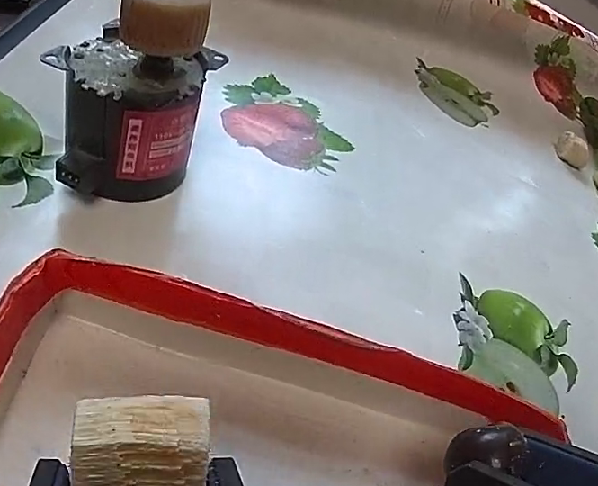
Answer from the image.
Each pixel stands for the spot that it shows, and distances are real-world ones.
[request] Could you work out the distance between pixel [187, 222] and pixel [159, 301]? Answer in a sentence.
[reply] Pixel [159, 301] lies at a distance from pixel [187, 222] of about 6.8 cm.
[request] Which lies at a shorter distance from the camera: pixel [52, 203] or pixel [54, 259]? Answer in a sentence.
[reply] Between pixel [54, 259] and pixel [52, 203], the nearer to the camera turns out to be pixel [54, 259].
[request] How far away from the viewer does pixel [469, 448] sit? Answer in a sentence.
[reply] Seen from the camera, pixel [469, 448] lies at a depth of 14.4 cm.
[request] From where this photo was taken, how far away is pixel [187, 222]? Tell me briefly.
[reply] The distance from the camera to pixel [187, 222] is 23.4 cm.
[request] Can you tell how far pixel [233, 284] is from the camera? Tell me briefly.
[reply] Measured from the camera, pixel [233, 284] is 21.8 cm away.
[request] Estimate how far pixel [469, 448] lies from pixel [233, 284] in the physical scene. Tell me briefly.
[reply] From pixel [233, 284] to pixel [469, 448] it is 11.4 cm.
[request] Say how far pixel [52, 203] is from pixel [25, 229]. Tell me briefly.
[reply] The distance of pixel [52, 203] from pixel [25, 229] is about 1.9 cm.
